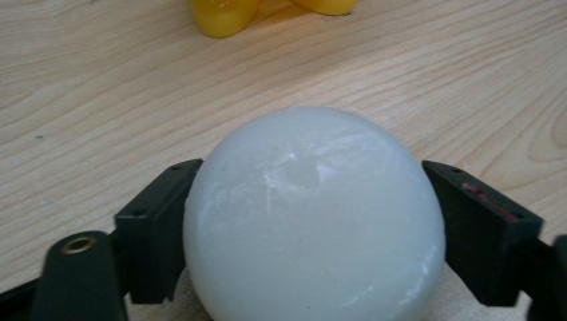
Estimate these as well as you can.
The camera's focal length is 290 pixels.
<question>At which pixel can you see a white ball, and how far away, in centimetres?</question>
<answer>(314, 221), 6.6 centimetres</answer>
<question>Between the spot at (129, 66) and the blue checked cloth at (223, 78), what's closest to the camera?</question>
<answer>No blue checked cloth visible.</answer>
